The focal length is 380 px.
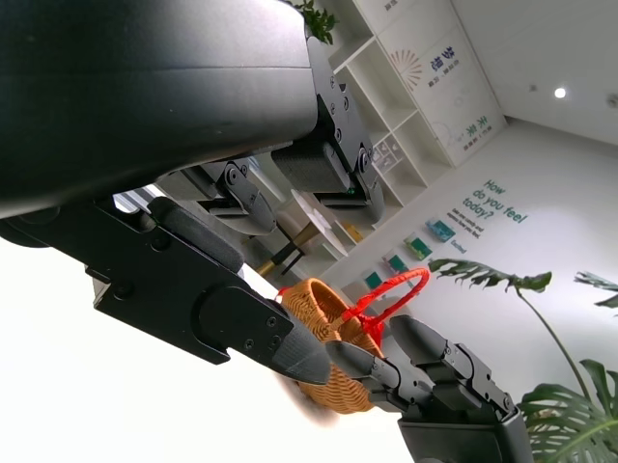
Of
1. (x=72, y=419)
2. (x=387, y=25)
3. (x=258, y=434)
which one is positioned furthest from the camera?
(x=387, y=25)

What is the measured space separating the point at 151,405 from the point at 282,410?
0.178 m

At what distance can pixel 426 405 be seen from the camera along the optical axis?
11.30 inches

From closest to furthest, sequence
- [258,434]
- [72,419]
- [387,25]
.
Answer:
[72,419] < [258,434] < [387,25]

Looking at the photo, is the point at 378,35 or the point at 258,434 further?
the point at 378,35

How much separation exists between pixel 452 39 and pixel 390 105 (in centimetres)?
86.5

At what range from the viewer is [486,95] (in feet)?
12.899

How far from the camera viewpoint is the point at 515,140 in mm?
3876

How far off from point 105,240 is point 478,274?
2220mm

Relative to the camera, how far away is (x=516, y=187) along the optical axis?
3.533 m

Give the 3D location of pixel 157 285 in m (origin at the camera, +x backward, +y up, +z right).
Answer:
(-0.090, -0.013, -0.037)

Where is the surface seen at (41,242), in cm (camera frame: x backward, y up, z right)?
(-7.6, -0.2, -5.5)

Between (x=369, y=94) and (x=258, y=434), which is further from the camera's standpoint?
(x=369, y=94)

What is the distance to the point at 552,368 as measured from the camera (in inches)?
98.99

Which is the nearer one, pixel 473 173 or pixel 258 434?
pixel 258 434

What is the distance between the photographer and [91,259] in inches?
3.20

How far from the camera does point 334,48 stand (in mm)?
3855

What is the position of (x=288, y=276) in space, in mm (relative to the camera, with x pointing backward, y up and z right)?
(-4152, -486, -280)

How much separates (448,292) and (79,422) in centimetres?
340.1

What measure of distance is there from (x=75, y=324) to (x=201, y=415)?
12.4cm

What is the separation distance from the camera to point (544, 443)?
4.291 feet

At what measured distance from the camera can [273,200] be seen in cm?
428.7

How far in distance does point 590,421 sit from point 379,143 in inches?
130.70
